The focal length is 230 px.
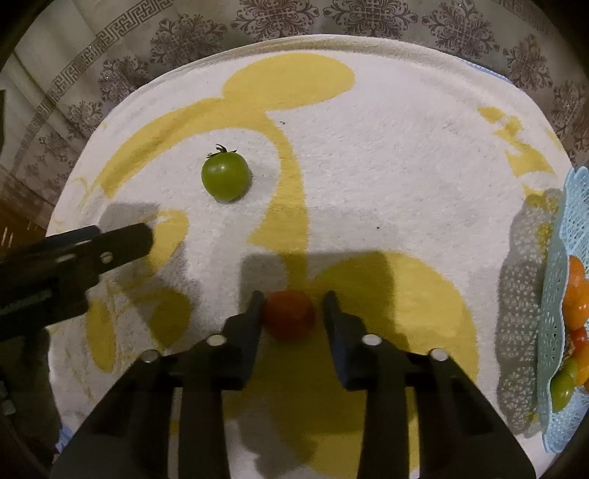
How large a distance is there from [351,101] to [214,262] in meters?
0.18

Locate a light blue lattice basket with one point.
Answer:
(563, 280)

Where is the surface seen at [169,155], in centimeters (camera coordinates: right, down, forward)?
(-12.3, -8.6, 19.1)

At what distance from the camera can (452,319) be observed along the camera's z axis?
0.10 metres

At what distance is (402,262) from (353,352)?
71mm

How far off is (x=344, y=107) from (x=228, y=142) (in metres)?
0.11

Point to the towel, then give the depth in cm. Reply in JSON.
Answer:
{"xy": [368, 166], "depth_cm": 14.5}

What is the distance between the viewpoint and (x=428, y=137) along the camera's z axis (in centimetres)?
14.1

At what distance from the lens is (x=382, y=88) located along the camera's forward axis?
0.555 ft

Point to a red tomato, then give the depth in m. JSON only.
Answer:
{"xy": [289, 314], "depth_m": 0.108}

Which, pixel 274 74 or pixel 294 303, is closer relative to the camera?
pixel 294 303

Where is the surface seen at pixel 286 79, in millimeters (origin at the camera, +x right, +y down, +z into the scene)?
(-6, -173, 198)

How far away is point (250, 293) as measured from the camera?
136 mm

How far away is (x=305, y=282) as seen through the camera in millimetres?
132

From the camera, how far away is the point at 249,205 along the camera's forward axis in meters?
0.16

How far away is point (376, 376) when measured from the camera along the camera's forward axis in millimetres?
60

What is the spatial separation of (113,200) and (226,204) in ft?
0.50

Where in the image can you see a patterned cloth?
(184, 44)

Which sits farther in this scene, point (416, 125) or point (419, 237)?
point (416, 125)

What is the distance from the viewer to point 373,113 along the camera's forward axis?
0.524 feet

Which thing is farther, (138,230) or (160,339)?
(160,339)
